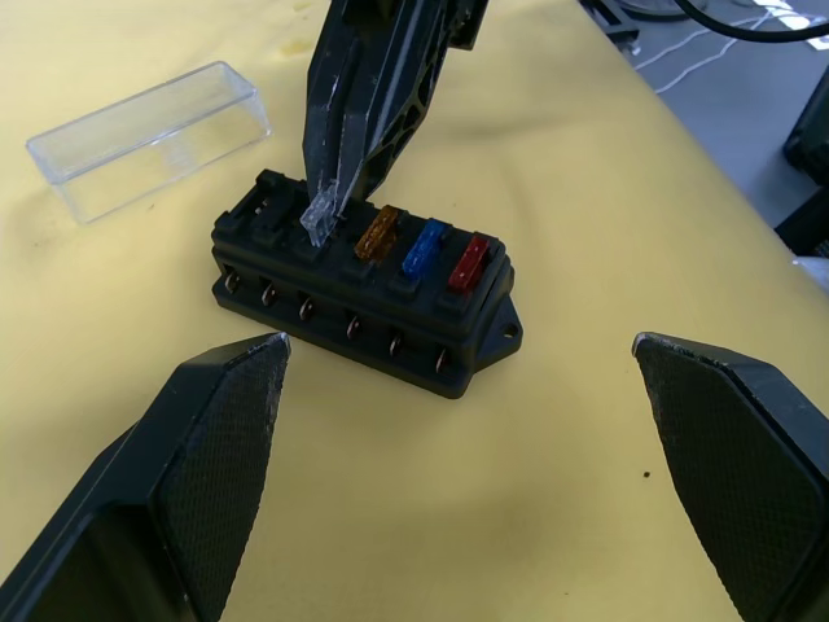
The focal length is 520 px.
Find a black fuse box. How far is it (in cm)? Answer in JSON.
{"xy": [430, 333], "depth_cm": 14.9}
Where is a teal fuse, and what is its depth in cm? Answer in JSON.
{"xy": [424, 252], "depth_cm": 15.2}
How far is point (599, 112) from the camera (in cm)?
25.3
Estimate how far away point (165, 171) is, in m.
0.220
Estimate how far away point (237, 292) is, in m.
0.178
